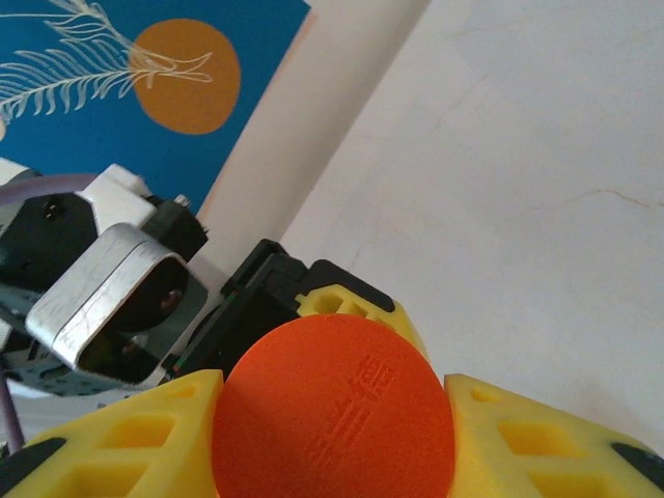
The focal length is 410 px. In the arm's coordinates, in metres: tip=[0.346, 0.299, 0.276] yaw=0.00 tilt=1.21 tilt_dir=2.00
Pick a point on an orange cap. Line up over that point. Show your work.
Orange cap: pixel (333, 409)
Where the gripper would land: (335, 394)
Offset right in the image ≈ 0.014 m
Offset up in the image ≈ -0.006 m
Image right, in the arm's axes = (cos(yaw), sin(yaw)) = (cos(0.00), sin(0.00)) = (1.000, 0.000)
Image up, in the arm's axes = (-sin(yaw), cos(yaw)) = (0.000, 1.000)
Move = offset right * image right + offset up * image up = 0.014 * (1.000, 0.000) + (-0.006) * (0.000, 1.000) = (0.014, -0.006) m
New position = tip + move = (0.346, 0.299) + (0.014, -0.006) = (0.360, 0.293) m
Distance to move = sqrt(0.014^2 + (-0.006)^2) = 0.015 m
Lined up already (within 0.02 m)? 0.015 < 0.02, so yes
